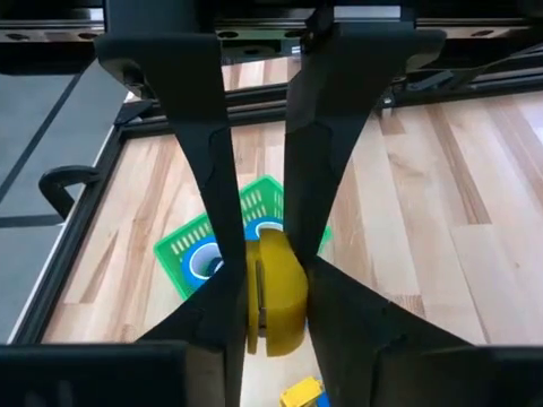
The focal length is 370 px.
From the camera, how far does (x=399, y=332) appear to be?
0.209 feet

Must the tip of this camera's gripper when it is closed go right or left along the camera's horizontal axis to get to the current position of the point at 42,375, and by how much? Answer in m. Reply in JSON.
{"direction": "left", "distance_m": 0.025}

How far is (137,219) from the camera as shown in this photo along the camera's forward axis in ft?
1.580

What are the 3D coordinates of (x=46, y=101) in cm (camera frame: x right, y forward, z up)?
(-159.9, 249.1, 73.0)

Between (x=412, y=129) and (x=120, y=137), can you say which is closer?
(x=412, y=129)

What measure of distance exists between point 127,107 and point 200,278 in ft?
1.336

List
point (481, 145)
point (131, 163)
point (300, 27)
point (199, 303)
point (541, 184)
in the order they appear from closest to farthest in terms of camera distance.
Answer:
point (199, 303), point (300, 27), point (541, 184), point (481, 145), point (131, 163)

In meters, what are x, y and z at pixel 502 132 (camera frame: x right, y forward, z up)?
(0.292, 0.483, 0.090)

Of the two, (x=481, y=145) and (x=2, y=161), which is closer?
(x=481, y=145)

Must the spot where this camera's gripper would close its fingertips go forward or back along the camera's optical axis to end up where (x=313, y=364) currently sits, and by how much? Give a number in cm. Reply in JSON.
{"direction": "forward", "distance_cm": 22.4}

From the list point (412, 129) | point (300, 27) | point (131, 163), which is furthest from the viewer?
point (131, 163)

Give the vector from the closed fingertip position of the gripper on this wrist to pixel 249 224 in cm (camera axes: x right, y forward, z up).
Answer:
(-2.6, 28.0, -0.2)

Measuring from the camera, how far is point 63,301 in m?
0.414

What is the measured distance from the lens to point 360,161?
0.487 meters

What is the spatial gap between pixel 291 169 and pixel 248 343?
0.182 ft

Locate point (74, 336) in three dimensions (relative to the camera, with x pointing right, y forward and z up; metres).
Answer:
(-0.216, 0.383, -0.146)

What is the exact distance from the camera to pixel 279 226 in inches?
15.39

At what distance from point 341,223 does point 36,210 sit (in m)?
1.850

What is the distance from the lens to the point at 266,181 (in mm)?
413

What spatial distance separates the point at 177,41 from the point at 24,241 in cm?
195.5

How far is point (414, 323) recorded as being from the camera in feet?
0.221

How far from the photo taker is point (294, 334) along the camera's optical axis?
0.095 meters

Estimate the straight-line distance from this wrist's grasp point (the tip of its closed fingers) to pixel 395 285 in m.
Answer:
0.295

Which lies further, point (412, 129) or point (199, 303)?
point (412, 129)

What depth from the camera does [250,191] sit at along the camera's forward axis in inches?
16.29

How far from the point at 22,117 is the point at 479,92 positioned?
2.798 metres

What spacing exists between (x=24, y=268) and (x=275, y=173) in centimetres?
155.1
